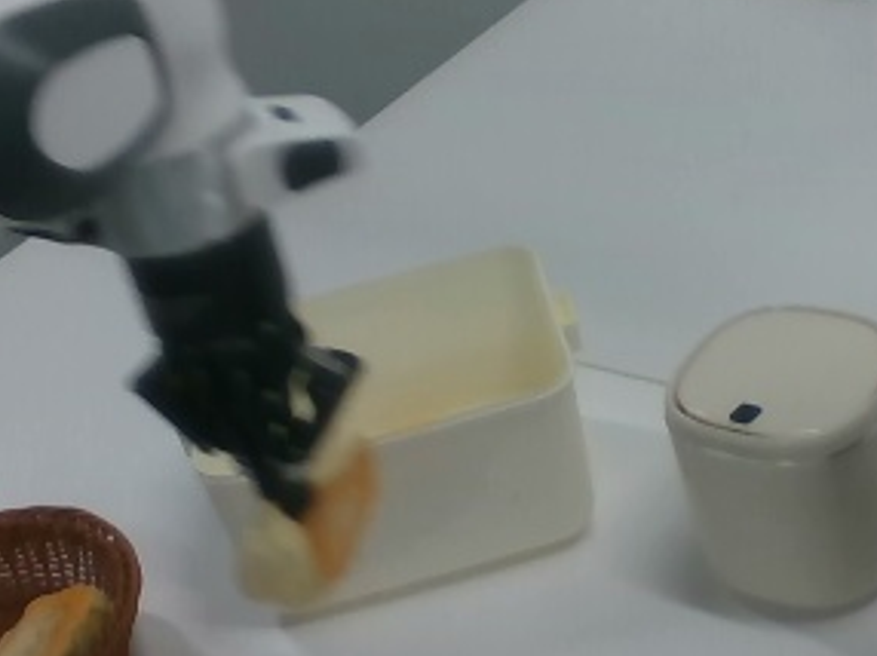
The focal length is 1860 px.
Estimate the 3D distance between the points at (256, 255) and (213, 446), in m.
0.127
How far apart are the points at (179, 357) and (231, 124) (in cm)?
14.3
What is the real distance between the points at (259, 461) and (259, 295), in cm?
11.3
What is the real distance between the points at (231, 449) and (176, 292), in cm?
11.5
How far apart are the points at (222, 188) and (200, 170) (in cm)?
1.5
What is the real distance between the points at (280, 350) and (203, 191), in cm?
10.0
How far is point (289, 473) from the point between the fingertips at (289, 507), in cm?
3.2
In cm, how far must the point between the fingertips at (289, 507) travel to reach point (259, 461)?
3.7
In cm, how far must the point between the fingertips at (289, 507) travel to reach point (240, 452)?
4.8
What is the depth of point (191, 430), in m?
0.966
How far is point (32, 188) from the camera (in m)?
0.755
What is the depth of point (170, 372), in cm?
95.9
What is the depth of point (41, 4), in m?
0.759
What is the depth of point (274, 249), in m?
0.905
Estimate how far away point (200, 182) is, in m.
0.849
